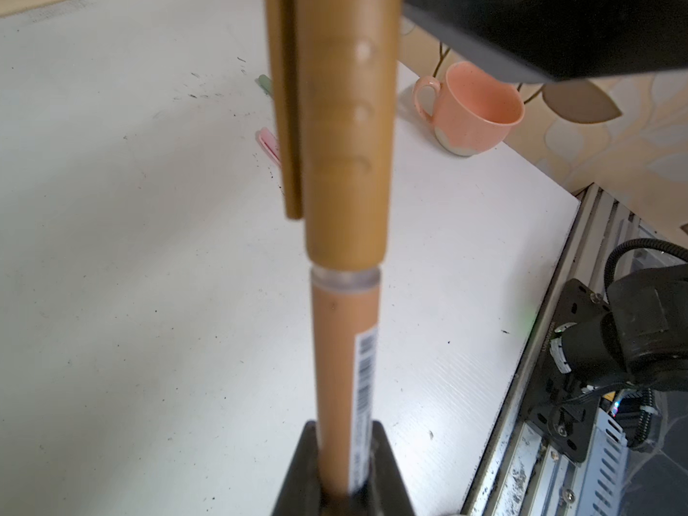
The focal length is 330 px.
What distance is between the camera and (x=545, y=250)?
0.44 metres

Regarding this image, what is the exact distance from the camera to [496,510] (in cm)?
28.4

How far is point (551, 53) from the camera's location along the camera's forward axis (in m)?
0.07

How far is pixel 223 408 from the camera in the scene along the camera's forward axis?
26.8 centimetres

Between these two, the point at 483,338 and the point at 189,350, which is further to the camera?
the point at 483,338

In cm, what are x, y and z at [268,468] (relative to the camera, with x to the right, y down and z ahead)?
(-6.0, 15.6, 25.8)

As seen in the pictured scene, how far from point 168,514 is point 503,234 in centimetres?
44.2

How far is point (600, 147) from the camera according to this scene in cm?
50.5

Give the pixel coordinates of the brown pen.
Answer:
(339, 358)

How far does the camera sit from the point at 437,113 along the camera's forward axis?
1.459 feet

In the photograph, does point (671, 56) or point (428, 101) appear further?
point (428, 101)

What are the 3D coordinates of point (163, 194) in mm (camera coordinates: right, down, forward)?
(-188, -62, 336)

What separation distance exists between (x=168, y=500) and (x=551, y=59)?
0.32m

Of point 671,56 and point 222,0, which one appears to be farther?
point 222,0

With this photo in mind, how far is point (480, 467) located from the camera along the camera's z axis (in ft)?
0.99

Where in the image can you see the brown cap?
(343, 115)

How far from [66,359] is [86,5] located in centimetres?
44.3

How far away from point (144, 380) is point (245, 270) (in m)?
0.12

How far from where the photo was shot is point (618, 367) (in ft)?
0.98
